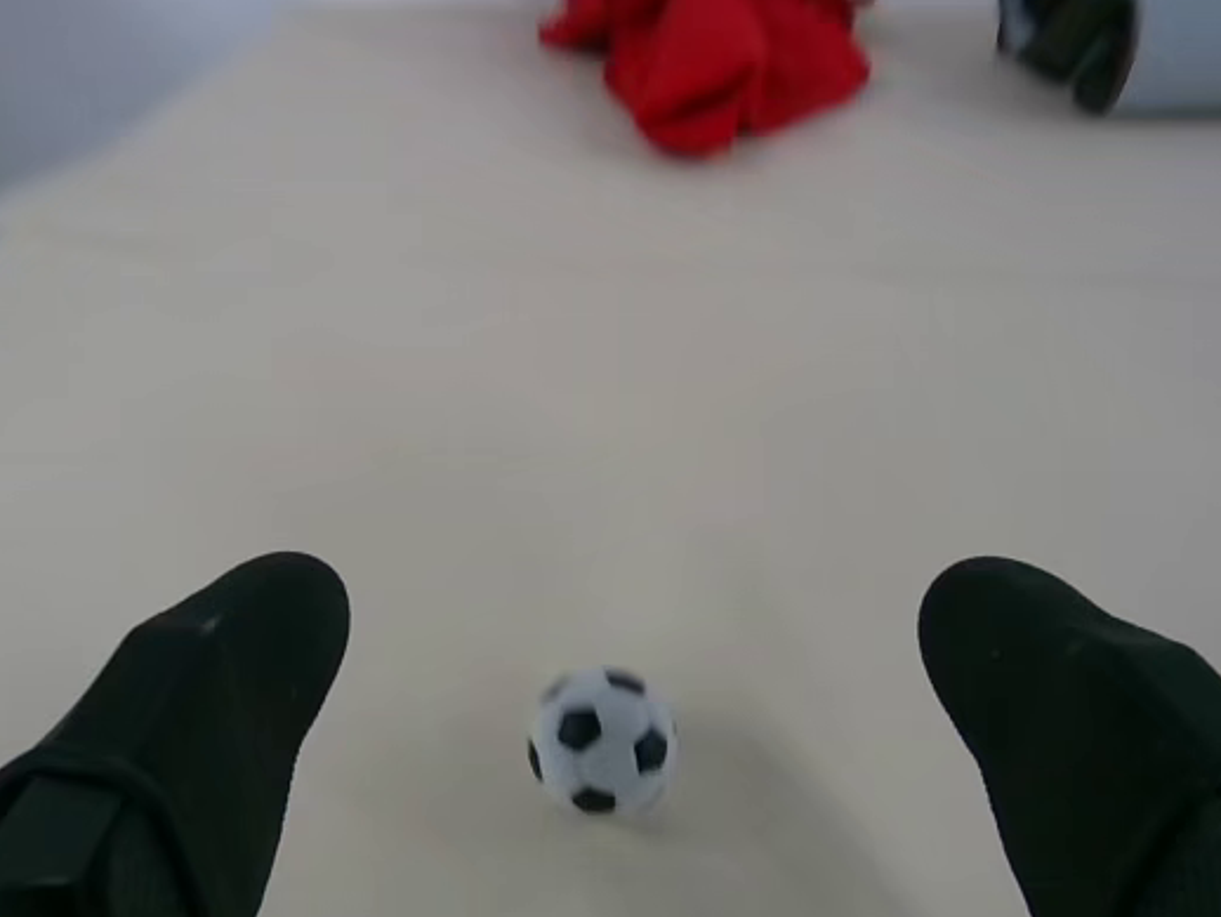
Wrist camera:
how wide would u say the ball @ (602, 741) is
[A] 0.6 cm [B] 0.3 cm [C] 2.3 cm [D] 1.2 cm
C
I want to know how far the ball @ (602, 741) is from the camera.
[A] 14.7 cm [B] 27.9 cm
A
